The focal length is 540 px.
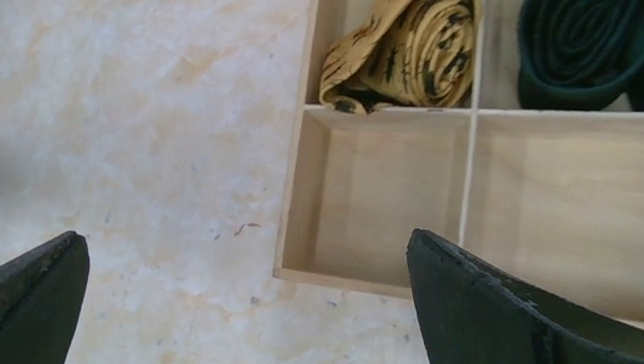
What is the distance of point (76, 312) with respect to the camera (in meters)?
0.134

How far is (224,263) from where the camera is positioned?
408 mm

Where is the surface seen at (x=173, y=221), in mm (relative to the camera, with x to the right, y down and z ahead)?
(-121, 32, 427)

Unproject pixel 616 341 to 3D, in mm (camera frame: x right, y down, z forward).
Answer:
(41, 23, 81)

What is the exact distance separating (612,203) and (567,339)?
0.964ft

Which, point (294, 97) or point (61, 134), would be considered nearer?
point (294, 97)

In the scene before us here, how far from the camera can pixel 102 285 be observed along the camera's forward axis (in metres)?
0.435

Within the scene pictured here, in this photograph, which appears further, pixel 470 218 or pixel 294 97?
pixel 294 97

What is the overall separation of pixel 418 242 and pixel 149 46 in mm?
396

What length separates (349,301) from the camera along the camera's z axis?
37.6cm

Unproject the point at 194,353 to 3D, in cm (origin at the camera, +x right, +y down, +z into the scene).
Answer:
(-9.7, 12.9, 40.0)

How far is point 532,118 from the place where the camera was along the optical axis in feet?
1.066

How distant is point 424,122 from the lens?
35.7 cm

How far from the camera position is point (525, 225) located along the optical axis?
1.155 ft

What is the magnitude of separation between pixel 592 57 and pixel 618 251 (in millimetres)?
114

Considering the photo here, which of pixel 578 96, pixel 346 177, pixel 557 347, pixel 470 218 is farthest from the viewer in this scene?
pixel 346 177

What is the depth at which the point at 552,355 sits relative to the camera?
0.270 ft

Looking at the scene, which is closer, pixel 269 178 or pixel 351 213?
pixel 351 213

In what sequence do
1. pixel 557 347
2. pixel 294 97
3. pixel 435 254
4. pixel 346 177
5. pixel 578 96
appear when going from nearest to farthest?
pixel 557 347 → pixel 435 254 → pixel 578 96 → pixel 346 177 → pixel 294 97

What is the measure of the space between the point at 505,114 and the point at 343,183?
0.389ft

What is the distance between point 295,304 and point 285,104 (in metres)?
0.152

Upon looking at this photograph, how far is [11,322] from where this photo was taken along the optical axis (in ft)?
0.316

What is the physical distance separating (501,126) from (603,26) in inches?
3.01
